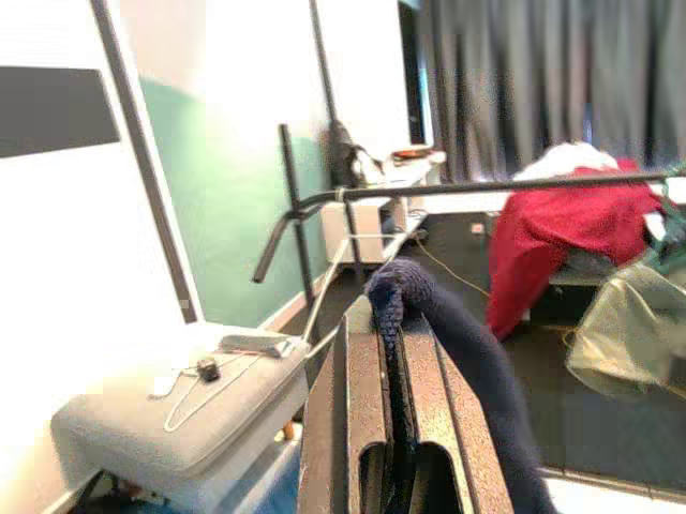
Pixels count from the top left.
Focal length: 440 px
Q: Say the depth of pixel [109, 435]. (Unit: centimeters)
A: 92.5 cm
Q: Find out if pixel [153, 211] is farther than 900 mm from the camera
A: Yes
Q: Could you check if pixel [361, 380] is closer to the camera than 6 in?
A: Yes
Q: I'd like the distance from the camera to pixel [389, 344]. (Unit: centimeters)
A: 8.3 cm
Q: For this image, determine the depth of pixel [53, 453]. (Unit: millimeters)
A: 1006 mm
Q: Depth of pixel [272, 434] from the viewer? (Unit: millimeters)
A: 1060 mm
